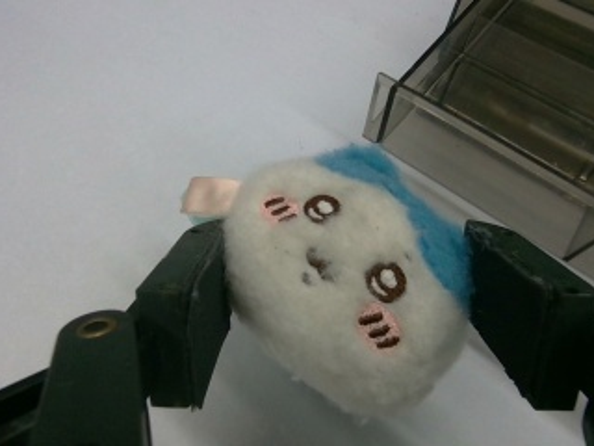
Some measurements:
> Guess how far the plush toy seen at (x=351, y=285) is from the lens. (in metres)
Maybe 0.067 m.
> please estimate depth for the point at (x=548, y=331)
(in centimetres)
Estimated at 6.2 cm.
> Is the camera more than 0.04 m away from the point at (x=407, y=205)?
yep
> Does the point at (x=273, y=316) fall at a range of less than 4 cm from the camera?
nope
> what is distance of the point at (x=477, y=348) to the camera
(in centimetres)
Roughly 14.3 cm.
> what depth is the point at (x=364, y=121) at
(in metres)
Looks like 0.198 m.
